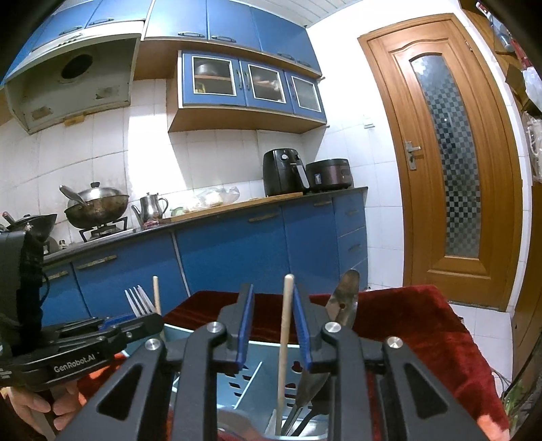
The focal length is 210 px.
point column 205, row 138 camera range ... 1163 millimetres.
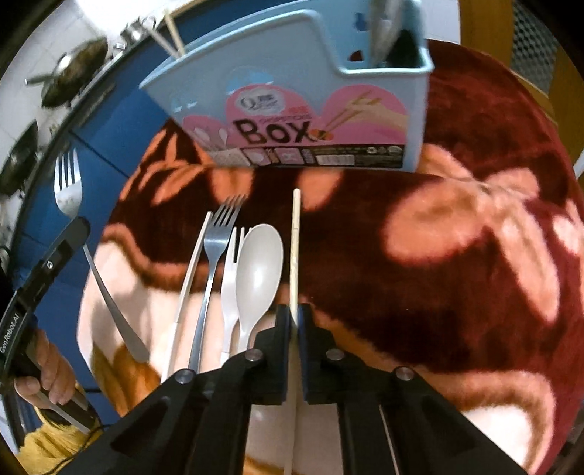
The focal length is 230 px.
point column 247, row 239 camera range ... 138 millimetres.
